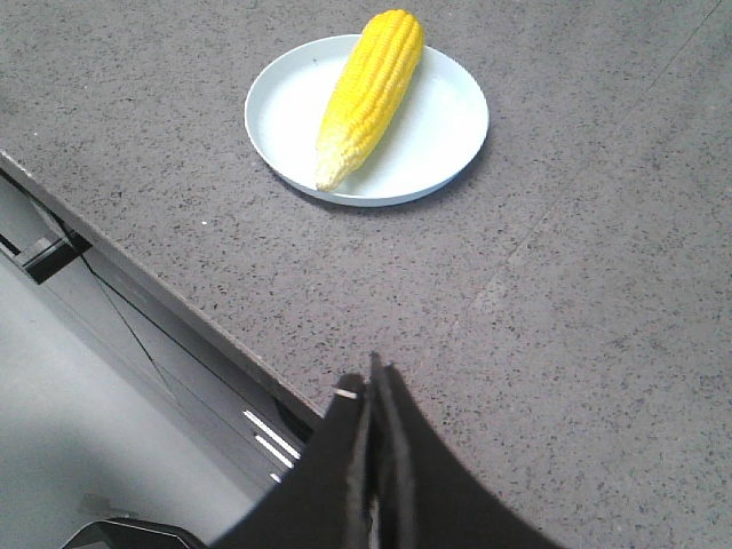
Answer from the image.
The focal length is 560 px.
[request] How far does the camera sit from the spot at (x=557, y=293) (centimetres)? Digits only.
[reply] 36.1
[request] Where along the depth axis is the spot at (x=723, y=363), counting from the camera (centimetres)? Digits only.
[reply] 33.6
[request] Camera-to-spot at (x=692, y=413) range (centimetres)? Digits only.
[reply] 31.8
[request] Who's farther from the camera here, the spot at (x=542, y=444) or the spot at (x=366, y=413)?
[reply] spot at (x=542, y=444)
[request] Looking from the camera, how much further away is the spot at (x=141, y=412) than the spot at (x=527, y=264) (centimetres)? Digits only.
[reply] 79.6
[request] Calculate the distance from the spot at (x=692, y=413) to the spot at (x=366, y=413). Report lengths in centimetres. Digits only.
[reply] 29.6
